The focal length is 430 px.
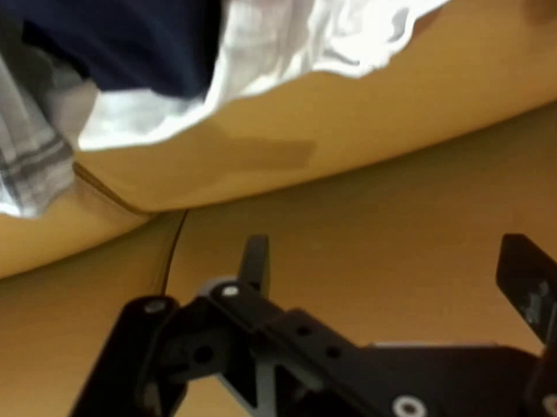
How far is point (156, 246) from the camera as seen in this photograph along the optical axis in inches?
22.60

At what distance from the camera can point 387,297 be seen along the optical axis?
37.6 centimetres

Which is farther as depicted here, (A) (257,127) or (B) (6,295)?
(B) (6,295)

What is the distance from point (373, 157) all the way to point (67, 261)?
0.48 meters

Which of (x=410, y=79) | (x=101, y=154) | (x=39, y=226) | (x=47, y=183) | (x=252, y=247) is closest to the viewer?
(x=252, y=247)

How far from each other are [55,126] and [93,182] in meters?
0.27

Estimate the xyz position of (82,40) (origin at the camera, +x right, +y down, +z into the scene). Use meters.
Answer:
(-0.093, -0.080, 0.209)

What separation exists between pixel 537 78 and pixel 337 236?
0.23 metres

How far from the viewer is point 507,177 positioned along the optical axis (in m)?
0.38

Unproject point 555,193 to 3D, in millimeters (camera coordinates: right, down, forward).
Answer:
(238, -13, 351)

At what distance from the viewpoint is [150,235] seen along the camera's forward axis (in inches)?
23.20

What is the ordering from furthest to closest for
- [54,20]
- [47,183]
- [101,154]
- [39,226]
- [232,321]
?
[39,226] > [101,154] > [47,183] > [54,20] > [232,321]

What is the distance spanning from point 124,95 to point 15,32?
0.06 metres

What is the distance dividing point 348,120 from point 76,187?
0.33m

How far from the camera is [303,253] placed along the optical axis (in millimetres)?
446

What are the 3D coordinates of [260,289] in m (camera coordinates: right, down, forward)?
(-0.005, 0.025, 0.129)

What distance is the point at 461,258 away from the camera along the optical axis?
0.36 m

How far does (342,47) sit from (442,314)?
22.8 cm

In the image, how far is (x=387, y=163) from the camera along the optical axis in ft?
1.47

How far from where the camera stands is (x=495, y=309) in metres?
0.33

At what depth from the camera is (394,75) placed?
35.8 centimetres

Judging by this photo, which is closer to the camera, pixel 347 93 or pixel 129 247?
pixel 347 93
